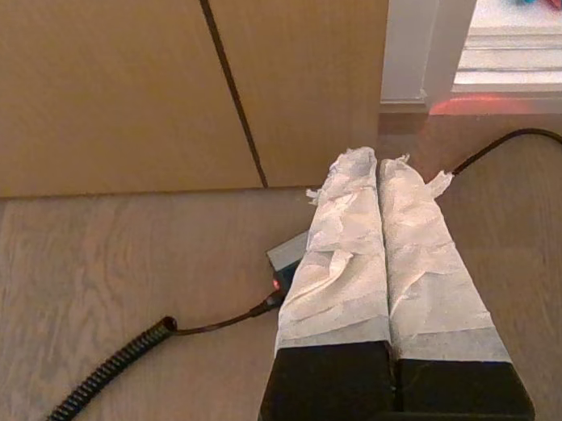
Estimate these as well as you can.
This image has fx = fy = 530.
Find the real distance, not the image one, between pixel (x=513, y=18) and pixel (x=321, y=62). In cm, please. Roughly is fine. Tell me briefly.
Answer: Measured in 3D, the distance from pixel (x=513, y=18) to pixel (x=321, y=62) is 44 cm.
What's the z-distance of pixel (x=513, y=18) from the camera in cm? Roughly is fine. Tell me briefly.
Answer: The camera sees pixel (x=513, y=18) at a depth of 77 cm.
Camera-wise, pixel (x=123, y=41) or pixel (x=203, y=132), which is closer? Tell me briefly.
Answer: Between pixel (x=123, y=41) and pixel (x=203, y=132), the lens is nearest to pixel (x=123, y=41).
